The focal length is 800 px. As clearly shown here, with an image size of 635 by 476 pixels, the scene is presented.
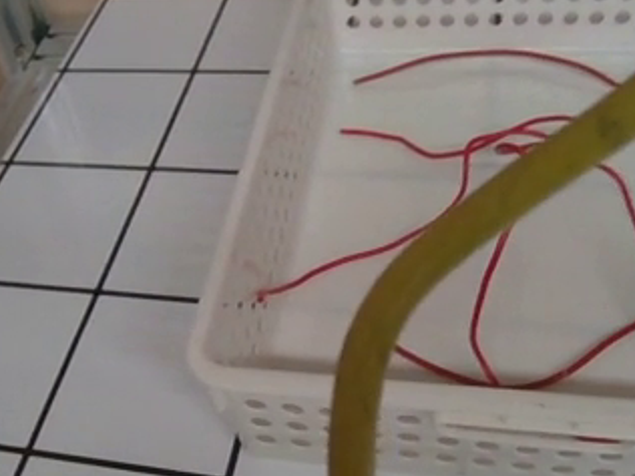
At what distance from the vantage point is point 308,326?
39.4cm

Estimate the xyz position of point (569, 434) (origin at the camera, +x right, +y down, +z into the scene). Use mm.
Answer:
(85, 66, 268)

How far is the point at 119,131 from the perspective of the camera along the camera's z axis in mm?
523

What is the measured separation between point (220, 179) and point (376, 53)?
0.144 metres

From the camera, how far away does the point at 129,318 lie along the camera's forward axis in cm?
41.1

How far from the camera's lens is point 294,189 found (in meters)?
0.439

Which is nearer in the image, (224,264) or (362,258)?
(224,264)

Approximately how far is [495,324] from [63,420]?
21.3cm

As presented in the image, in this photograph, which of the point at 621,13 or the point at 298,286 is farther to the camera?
the point at 621,13

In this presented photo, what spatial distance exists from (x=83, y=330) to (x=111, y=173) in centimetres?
12.3

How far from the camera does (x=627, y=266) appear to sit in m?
0.404

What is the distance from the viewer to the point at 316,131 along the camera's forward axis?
0.486 meters

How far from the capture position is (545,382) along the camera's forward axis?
0.358m

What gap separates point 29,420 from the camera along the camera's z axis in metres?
0.370

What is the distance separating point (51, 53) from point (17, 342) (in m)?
0.308

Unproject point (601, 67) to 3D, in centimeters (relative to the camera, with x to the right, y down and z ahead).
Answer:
(17.1, -10.2, 51.3)

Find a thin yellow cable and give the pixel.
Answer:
(368, 378)

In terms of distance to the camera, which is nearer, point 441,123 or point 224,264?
point 224,264
